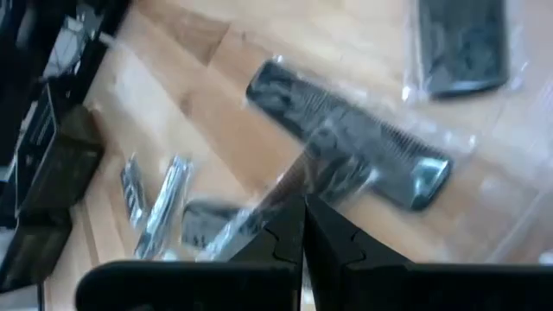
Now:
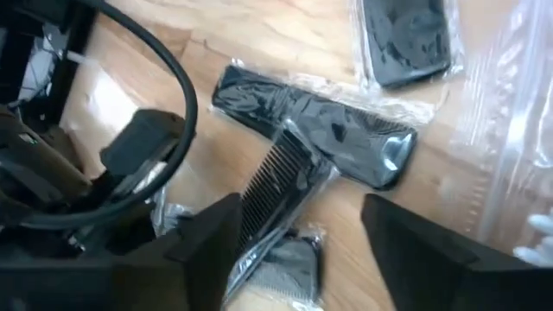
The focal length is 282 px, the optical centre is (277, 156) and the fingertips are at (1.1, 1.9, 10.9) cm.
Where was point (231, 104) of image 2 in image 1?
[265, 101]
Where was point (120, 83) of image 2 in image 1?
[151, 68]
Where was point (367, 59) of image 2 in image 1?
[418, 66]
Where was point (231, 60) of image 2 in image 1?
[271, 56]
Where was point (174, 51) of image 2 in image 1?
[210, 42]
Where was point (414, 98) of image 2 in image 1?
[464, 109]
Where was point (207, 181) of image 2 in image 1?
[234, 171]
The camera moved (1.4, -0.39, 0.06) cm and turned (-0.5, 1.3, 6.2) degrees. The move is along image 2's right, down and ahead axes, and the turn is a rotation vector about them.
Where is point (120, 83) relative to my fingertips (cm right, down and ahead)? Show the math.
In image 1: (151, 68)
Lens distortion: small
With the camera's turn undone = (151, 68) rotated by (0.5, -1.3, -6.2) degrees = (134, 79)
Parallax in x = 134 - 120 = 14 px
Pixels from centre = 134 - 277 = -143 px
Depth = (focal length × move right - pixels from centre × move ahead) / parallax = (282 × 1.4 - (-143) × 0.06) / 14 = (394.8 - (-8.58)) / 14 = 403.38 / 14 = 28.8 cm
Right of the camera ≈ -16.1 cm
Down from the camera ≈ -7.6 cm
Offset = (right, down, depth) - fingertips = (-16.1, -7.6, 28.8) - (1.1, 1.9, 10.9) = (-17.2, -9.5, 17.9) cm
Between the fingers? no
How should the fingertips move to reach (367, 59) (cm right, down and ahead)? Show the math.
In image 1: (418, 66)
Lens distortion: small
With the camera's turn undone = (418, 66) rotated by (0.5, -1.3, -6.2) degrees = (400, 50)
Parallax in x = 400 - 367 = 33 px
Pixels from centre = 400 - 277 = 123 px
Depth = (focal length × move right - pixels from centre × move ahead) / parallax = (282 × 1.4 - 123 × 0.06) / 33 = (394.8 - 7.38) / 33 = 387.42 / 33 = 11.7 cm
Right of the camera = (x - centre x) × depth / focal length = (367 - 277) × 11.7 / 282 = 3.7 cm
Down from the camera = (y - centre y) × depth / focal length = (59 - 156) × 11.7 / 282 = -4.0 cm
Offset = (right, down, depth) - fingertips = (3.7, -4.0, 11.7) - (1.1, 1.9, 10.9) = (2.6, -5.9, 0.8) cm
Between the fingers? no
